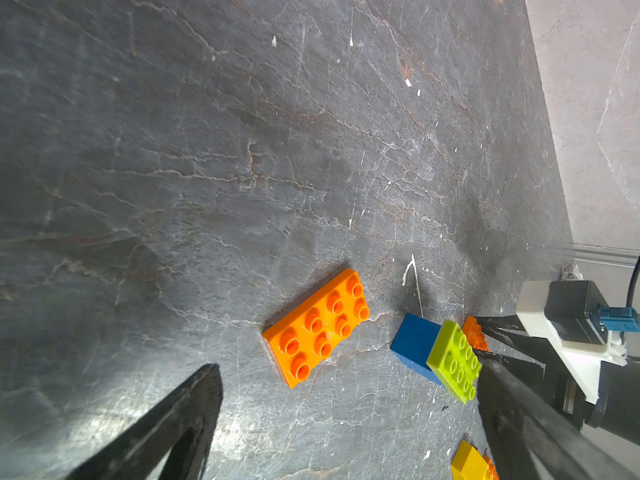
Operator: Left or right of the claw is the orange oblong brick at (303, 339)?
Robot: Left
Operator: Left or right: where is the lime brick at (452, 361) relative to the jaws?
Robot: Right
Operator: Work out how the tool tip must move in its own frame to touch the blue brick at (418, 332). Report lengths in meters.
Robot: Right by 0.054 m; down by 0.073 m; forward by 0.090 m
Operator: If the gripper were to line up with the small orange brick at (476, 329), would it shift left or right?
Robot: Right
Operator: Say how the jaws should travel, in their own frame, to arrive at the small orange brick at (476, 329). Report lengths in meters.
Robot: Right by 0.142 m; down by 0.138 m; forward by 0.156 m
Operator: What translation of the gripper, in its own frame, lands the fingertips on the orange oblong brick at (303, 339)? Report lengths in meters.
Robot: Left by 0.024 m; down by 0.026 m; forward by 0.041 m
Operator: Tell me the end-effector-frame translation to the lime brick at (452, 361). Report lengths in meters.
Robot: Right by 0.069 m; down by 0.065 m; forward by 0.060 m
